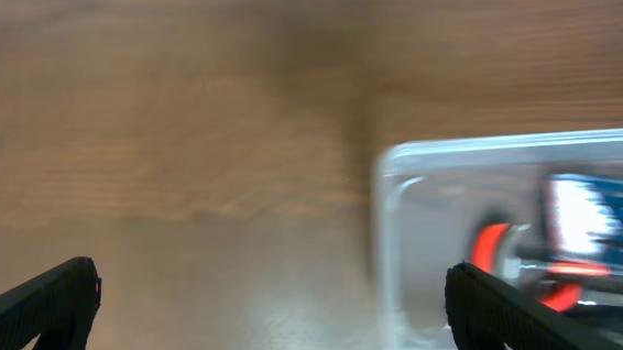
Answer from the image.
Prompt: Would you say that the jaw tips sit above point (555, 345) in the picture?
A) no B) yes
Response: B

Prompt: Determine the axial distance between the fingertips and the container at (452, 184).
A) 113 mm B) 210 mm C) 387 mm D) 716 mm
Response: B

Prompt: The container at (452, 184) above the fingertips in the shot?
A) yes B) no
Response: A

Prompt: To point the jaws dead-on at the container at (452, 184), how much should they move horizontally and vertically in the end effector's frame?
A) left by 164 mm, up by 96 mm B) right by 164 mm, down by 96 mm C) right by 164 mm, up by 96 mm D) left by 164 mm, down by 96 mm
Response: B

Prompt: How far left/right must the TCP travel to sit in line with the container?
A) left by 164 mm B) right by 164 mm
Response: B

